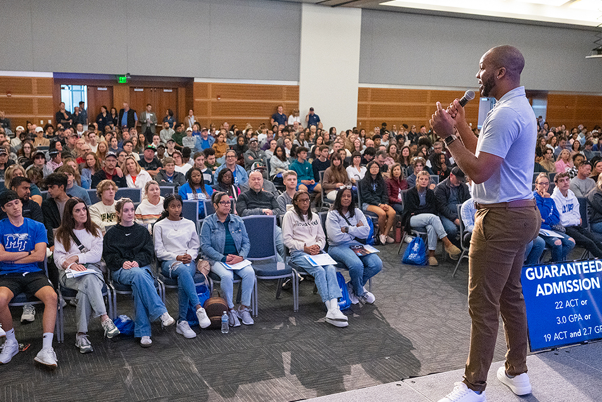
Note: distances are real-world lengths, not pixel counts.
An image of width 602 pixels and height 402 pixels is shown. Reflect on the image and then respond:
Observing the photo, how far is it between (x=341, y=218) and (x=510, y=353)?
9.51 ft

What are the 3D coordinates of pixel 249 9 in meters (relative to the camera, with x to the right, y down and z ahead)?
(-1.63, -6.06, 18.02)

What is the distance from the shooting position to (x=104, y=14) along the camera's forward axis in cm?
1637

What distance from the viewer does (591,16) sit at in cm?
2262

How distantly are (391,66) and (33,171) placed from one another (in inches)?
625

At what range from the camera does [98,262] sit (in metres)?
4.90

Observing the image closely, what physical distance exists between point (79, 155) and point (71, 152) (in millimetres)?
236

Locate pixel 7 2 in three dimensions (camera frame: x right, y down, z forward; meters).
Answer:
(-7.94, -5.36, 15.29)

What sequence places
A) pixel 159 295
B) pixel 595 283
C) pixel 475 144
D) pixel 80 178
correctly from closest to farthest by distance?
1. pixel 475 144
2. pixel 595 283
3. pixel 159 295
4. pixel 80 178

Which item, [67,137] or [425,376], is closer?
[425,376]

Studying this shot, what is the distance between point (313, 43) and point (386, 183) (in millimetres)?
11410

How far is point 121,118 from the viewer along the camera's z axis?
58.6 feet

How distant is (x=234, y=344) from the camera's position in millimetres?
4636

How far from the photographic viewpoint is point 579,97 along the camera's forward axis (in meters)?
25.0

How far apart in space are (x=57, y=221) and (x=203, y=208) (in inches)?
66.4

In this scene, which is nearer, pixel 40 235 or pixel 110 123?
pixel 40 235

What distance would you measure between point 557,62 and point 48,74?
19.5m

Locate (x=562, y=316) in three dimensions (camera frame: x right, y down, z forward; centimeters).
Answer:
(181, 80, 395)

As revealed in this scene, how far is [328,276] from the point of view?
17.4 feet

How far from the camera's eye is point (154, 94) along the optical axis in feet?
61.0

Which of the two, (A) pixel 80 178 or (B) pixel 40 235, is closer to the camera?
(B) pixel 40 235

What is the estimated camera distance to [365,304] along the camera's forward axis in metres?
5.69

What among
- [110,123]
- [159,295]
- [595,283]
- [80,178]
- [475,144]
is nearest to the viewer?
[475,144]
